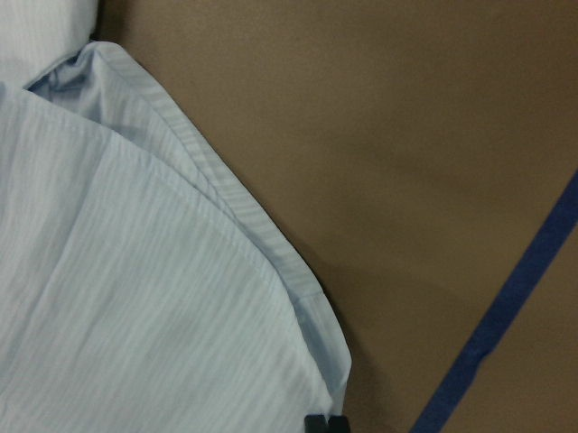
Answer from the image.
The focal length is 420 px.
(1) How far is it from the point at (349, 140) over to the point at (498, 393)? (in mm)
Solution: Approximately 116 mm
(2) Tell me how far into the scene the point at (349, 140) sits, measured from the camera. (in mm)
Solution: Approximately 170 mm
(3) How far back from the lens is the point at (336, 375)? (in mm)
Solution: Approximately 161 mm
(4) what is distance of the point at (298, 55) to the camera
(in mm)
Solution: Approximately 172 mm
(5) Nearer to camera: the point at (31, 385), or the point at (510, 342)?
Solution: The point at (510, 342)
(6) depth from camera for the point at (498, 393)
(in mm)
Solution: Approximately 163 mm
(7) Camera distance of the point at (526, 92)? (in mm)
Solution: Approximately 153 mm
